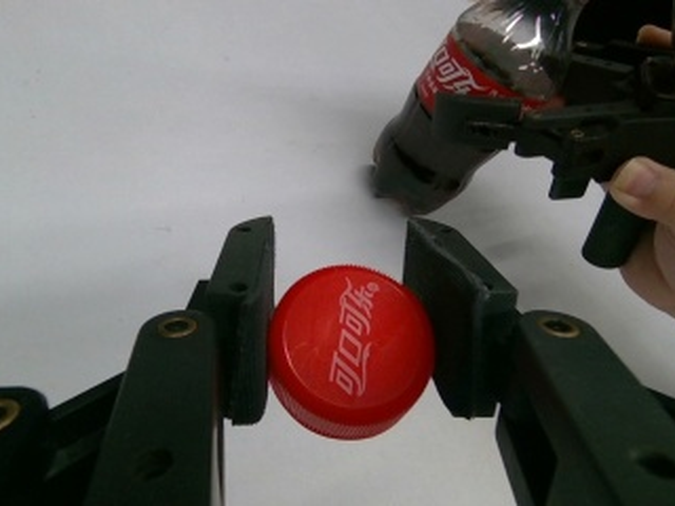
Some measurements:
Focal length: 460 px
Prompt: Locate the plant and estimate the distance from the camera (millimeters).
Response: I don't see a plant.

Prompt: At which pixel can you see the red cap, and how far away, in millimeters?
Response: (351, 351), 84 millimeters

